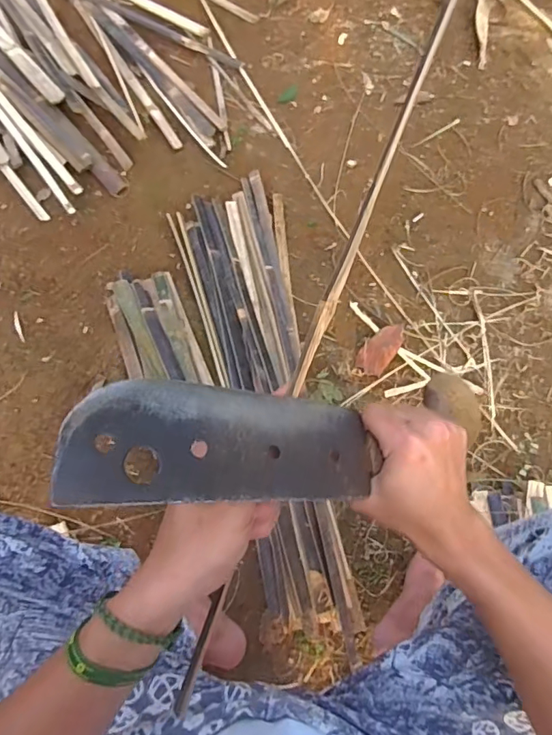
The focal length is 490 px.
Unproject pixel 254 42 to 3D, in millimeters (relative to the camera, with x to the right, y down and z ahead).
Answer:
(-57, -962, 1490)

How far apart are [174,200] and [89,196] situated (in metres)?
0.203

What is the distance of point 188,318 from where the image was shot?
1044 mm

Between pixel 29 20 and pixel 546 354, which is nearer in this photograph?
pixel 546 354

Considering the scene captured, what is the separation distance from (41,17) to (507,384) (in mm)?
1609

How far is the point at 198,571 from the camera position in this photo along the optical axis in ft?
1.017

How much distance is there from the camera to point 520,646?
33.5 cm

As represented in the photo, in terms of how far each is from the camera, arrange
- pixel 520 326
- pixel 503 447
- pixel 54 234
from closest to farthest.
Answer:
pixel 503 447 → pixel 520 326 → pixel 54 234

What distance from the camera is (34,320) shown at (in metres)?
1.085

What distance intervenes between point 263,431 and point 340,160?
112.3 centimetres

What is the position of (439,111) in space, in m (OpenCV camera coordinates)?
(0.456, -0.708, 1.351)

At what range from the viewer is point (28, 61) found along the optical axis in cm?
136.2

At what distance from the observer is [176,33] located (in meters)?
1.476

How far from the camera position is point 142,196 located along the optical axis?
3.997ft

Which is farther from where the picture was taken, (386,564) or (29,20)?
(29,20)

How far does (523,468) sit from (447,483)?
69.4cm

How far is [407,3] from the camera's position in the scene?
5.152 feet

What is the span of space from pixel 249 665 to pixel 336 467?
602mm

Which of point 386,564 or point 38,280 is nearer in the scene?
point 386,564

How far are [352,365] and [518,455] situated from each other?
0.377 metres

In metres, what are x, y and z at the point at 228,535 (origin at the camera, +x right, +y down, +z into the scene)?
(-0.029, 0.106, 0.312)

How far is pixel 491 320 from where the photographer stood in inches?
42.51

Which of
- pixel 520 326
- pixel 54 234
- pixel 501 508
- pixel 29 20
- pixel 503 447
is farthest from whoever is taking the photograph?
pixel 29 20
